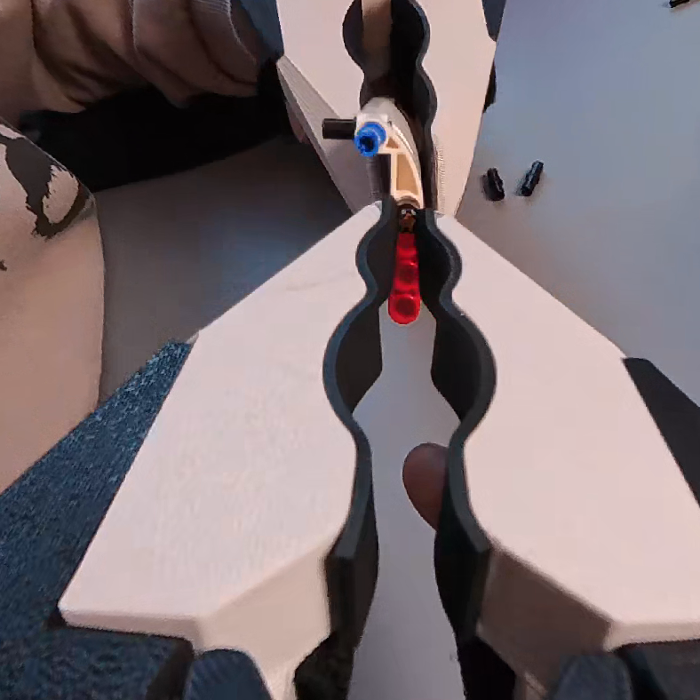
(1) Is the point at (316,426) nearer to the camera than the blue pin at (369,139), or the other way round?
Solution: the point at (316,426)
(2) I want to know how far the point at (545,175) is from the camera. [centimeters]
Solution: 28.1 cm
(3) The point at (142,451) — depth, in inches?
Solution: 3.3 in
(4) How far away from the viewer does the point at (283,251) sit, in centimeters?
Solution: 31.6 cm
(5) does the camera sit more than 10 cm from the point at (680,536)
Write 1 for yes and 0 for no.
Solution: 0
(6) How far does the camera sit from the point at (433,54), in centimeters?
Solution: 19.9 cm
